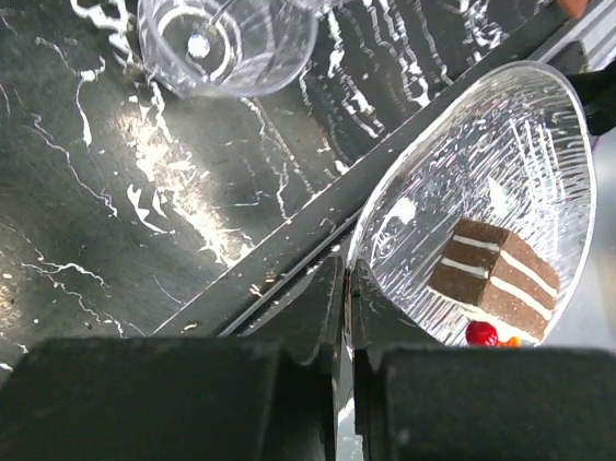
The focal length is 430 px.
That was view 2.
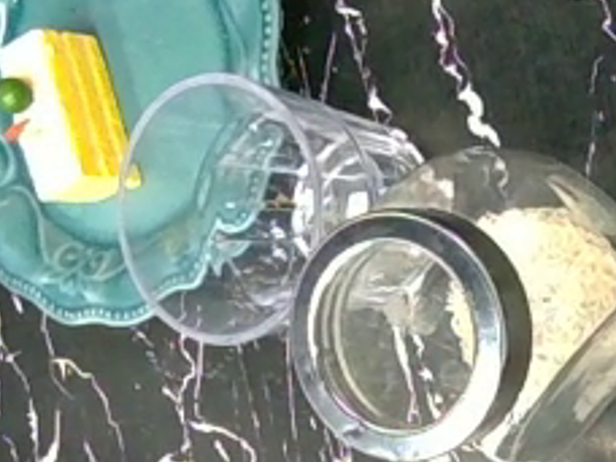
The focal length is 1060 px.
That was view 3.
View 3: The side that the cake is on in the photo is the left.
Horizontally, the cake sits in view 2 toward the right.
